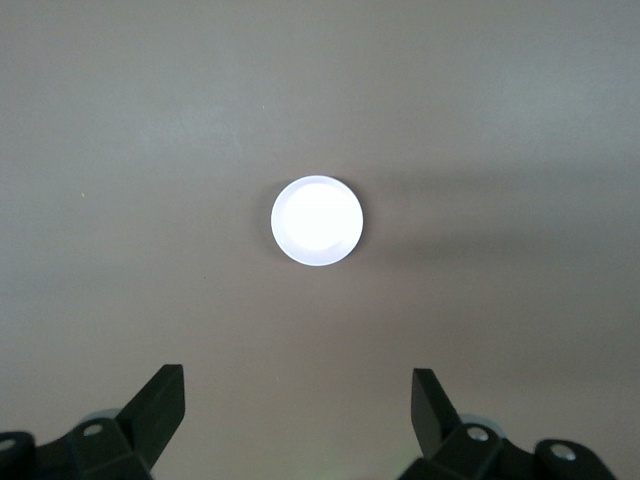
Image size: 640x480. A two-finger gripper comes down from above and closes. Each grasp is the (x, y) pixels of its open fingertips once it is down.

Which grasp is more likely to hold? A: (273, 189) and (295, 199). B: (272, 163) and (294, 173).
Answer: A

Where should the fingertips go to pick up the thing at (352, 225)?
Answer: [[333, 203], [357, 178]]

